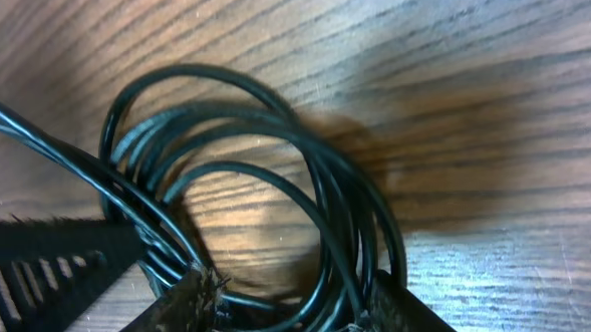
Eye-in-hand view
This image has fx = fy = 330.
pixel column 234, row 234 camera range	14 cm
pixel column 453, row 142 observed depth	10 cm
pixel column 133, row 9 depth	13 cm
